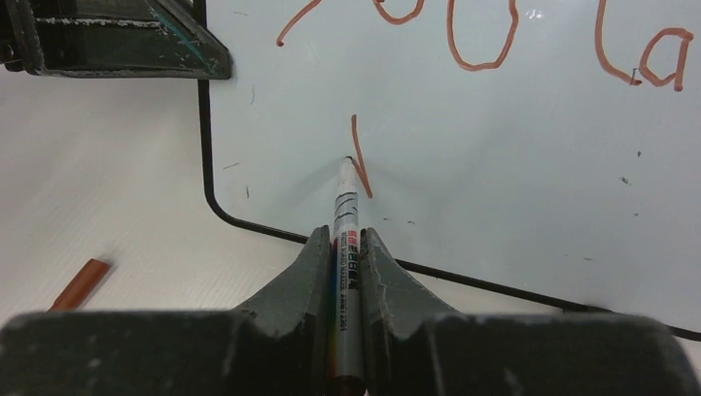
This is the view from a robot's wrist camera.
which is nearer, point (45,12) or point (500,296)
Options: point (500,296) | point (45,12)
point (45,12)
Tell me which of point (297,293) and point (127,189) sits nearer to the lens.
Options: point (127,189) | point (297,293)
point (297,293)
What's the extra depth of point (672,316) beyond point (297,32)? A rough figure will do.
4 cm.
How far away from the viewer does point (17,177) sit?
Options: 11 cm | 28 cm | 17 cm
28 cm
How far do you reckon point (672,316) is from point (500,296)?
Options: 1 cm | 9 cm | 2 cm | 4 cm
9 cm
